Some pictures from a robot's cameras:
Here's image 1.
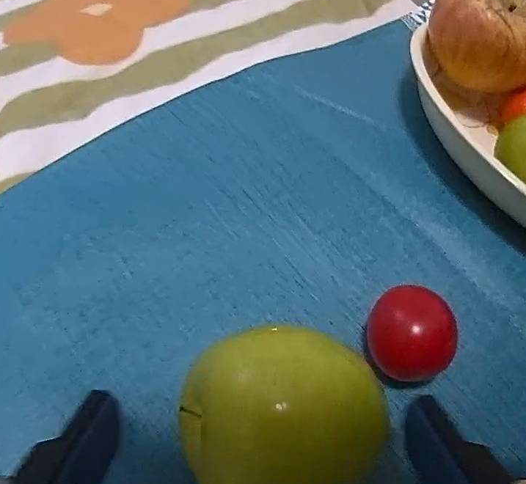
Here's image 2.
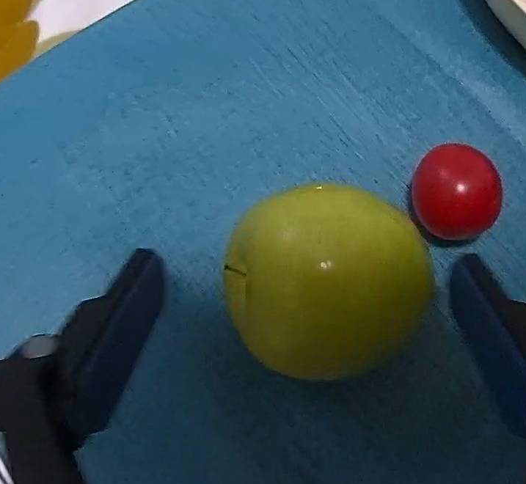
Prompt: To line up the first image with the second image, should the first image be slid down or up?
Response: Up

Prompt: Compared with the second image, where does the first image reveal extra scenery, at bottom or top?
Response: Top

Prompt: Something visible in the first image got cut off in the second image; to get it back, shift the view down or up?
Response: Up

